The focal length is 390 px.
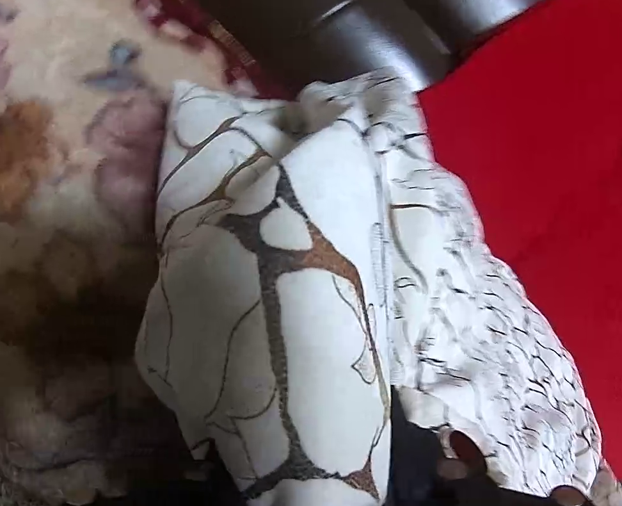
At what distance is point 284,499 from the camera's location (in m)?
0.07

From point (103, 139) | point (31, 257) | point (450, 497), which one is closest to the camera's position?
point (450, 497)

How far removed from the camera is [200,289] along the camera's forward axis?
8.0 centimetres

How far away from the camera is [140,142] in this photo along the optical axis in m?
0.17

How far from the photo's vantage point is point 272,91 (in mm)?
292

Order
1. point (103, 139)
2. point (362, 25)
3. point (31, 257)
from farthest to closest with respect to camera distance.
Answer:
point (362, 25) > point (103, 139) > point (31, 257)

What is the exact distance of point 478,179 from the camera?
35.4 centimetres

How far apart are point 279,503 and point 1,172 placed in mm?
142

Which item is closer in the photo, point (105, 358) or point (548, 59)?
point (105, 358)

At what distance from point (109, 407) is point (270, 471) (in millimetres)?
68

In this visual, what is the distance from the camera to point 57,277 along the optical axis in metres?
0.11

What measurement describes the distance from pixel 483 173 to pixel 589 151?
15.4 cm

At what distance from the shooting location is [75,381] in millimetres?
102

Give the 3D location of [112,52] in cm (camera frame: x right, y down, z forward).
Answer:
(-11.0, -11.5, 17.9)

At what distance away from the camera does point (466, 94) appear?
33.2 cm

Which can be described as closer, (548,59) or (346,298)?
(346,298)

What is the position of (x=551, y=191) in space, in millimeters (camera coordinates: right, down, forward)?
(256, -72, 364)

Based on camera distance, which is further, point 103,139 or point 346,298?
point 103,139

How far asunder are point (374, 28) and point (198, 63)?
6.87 inches

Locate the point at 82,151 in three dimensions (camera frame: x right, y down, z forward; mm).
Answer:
(-96, -45, 142)

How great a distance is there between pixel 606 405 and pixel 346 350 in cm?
60.9

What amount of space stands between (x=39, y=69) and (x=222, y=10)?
208 mm

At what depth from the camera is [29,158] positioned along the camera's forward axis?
0.399 feet
